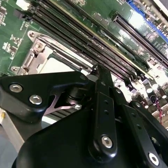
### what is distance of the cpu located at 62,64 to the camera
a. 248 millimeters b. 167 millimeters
b

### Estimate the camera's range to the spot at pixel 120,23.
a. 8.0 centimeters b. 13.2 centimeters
b

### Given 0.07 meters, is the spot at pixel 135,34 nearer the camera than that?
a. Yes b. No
b

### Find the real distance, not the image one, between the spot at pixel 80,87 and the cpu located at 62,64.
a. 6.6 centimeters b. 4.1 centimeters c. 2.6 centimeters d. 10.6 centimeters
a

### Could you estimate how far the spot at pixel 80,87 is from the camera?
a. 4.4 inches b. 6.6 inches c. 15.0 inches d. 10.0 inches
a

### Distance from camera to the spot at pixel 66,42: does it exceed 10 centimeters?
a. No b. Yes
b

